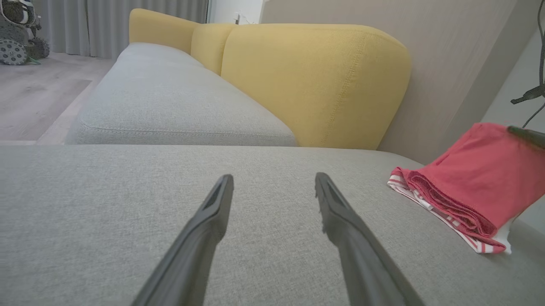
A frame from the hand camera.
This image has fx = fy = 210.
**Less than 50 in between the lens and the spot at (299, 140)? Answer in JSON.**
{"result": true}

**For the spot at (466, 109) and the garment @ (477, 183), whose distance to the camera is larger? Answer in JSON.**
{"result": "spot at (466, 109)"}

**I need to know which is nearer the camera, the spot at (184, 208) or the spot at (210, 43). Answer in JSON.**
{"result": "spot at (184, 208)"}

